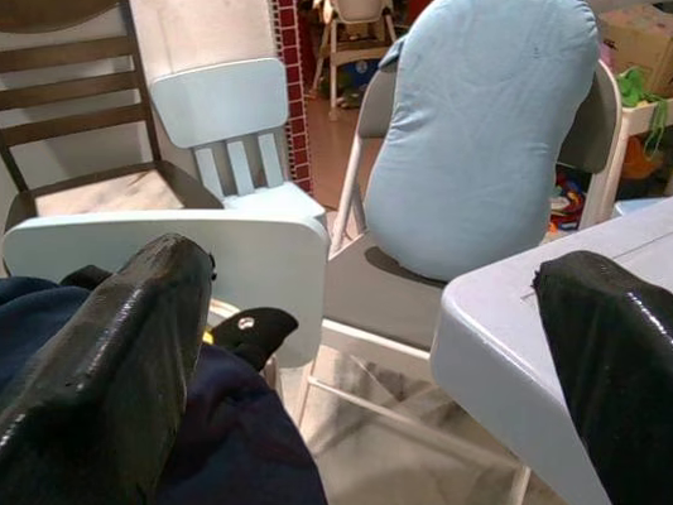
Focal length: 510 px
Q1. i need the depth for the surface at (126, 330)
A1. 6.7 centimetres.

Q2. Would you say the surface at (571, 395) or the surface at (450, 335) is farther from the camera?
A2. The surface at (450, 335).

Q3. What distance separates the surface at (576, 85) from the surface at (403, 448)?
A3. 73.0 centimetres.

